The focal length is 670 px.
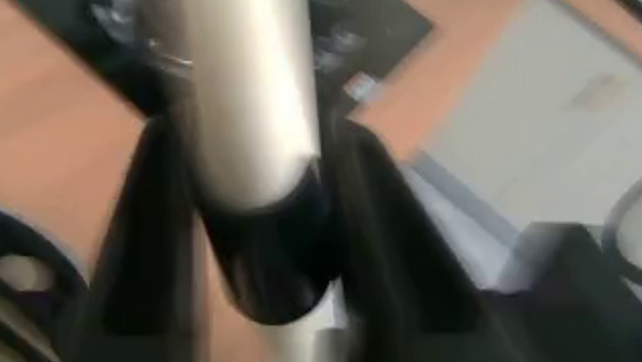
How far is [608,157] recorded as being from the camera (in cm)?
192.7

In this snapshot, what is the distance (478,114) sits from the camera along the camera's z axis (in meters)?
2.006

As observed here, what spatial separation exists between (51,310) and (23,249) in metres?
0.031

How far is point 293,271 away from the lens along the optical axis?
10.7cm

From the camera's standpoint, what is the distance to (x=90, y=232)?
53.6 cm

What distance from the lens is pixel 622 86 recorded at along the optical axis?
5.980ft

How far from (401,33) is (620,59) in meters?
0.953

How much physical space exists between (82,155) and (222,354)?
22.5cm

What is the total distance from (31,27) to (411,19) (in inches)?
26.41

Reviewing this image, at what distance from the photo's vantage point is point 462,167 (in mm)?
2103

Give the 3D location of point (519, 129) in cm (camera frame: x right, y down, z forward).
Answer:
(55.4, -15.0, 199.3)

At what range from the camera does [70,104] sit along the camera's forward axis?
2.026 ft

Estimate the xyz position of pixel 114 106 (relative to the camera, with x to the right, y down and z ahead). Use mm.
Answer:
(-212, -77, 654)

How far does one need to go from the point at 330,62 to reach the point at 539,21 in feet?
3.757

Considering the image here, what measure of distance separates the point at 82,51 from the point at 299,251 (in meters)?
0.644

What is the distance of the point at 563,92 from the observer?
1.894 meters

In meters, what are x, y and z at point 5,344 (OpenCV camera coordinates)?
(-0.124, 0.065, 0.244)

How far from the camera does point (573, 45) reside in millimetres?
1827
